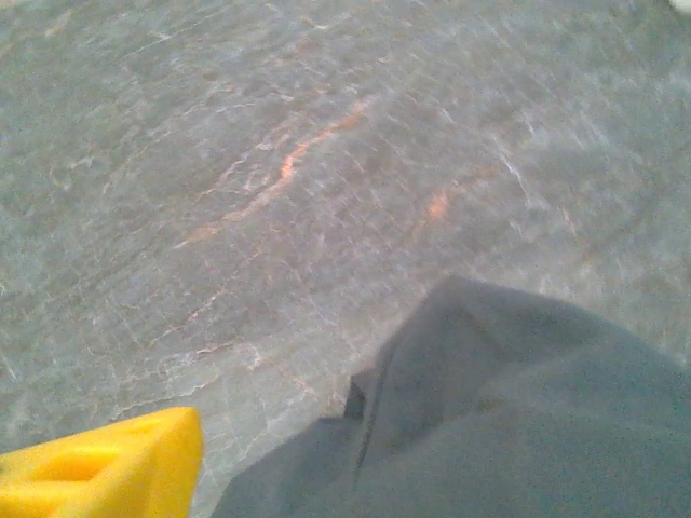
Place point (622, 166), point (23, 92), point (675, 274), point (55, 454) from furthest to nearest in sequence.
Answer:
point (23, 92)
point (622, 166)
point (675, 274)
point (55, 454)

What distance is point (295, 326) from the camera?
0.890 ft

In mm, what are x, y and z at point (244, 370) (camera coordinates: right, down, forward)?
(-60, 69, 264)

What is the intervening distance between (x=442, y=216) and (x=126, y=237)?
0.740 ft

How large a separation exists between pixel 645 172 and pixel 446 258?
151mm

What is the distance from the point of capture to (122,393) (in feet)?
0.872

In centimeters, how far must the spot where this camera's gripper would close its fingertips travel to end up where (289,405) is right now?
17.2

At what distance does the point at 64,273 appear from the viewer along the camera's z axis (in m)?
0.301

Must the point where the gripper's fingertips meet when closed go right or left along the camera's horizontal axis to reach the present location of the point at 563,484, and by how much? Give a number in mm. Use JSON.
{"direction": "right", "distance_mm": 34}

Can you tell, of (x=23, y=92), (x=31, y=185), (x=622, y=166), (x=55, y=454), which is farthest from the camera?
(x=23, y=92)

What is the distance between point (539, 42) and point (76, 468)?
395 mm

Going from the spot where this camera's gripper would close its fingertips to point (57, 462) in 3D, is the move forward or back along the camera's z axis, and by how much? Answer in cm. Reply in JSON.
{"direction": "back", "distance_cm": 2.3}

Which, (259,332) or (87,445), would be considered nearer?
(87,445)

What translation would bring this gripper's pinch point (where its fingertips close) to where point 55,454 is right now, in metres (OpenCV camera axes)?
(-0.049, -0.002, -0.023)

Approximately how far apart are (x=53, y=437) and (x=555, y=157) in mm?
379

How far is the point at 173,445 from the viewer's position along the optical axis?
0.265ft

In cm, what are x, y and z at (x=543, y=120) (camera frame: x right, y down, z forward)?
(15.0, -10.3, 31.0)

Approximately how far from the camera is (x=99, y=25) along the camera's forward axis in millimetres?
393

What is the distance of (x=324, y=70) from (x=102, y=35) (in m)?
0.217

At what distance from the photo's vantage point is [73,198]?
324 millimetres

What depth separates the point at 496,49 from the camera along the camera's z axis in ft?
1.111

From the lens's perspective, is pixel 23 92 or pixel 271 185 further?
pixel 23 92

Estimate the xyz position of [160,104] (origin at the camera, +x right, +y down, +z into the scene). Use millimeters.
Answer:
(-150, -130, 351)

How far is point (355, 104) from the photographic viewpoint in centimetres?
33.1

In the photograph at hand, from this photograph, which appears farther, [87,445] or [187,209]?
[187,209]

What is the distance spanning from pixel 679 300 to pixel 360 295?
194 millimetres

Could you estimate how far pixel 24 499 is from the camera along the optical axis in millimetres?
59
